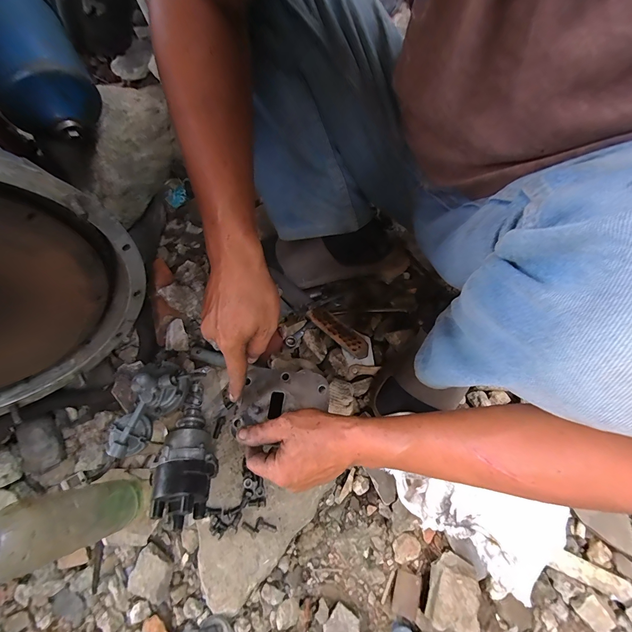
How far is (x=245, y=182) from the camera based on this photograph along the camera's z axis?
30.4 centimetres

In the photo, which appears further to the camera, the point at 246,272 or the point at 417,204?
the point at 417,204

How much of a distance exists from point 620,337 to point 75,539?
49.7cm

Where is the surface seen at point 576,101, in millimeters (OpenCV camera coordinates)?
(136, -112, 167)

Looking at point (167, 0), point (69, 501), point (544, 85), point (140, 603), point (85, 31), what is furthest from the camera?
point (85, 31)

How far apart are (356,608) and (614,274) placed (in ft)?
1.72

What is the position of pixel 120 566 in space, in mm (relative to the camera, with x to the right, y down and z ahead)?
(-277, 354, 453)

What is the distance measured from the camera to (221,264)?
0.31 meters

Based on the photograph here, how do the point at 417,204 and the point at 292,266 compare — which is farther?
the point at 292,266

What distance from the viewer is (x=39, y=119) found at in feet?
1.29

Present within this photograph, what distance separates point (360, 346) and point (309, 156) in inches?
11.59

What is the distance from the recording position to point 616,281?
0.13 meters

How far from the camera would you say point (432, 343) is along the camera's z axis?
1.380 feet

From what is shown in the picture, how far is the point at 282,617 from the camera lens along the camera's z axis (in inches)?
17.01

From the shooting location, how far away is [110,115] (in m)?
0.46

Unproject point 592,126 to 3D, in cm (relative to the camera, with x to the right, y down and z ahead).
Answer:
(14.8, -10.1, 17.1)

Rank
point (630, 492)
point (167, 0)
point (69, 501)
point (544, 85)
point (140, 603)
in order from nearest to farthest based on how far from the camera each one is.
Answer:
1. point (544, 85)
2. point (630, 492)
3. point (167, 0)
4. point (69, 501)
5. point (140, 603)

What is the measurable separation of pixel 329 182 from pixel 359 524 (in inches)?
19.64

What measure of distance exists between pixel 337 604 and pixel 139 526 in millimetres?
297

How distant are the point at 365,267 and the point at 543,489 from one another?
0.41m

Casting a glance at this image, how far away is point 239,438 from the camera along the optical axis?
1.192 ft

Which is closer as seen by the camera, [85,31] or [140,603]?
[140,603]

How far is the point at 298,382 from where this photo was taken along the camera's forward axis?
396mm
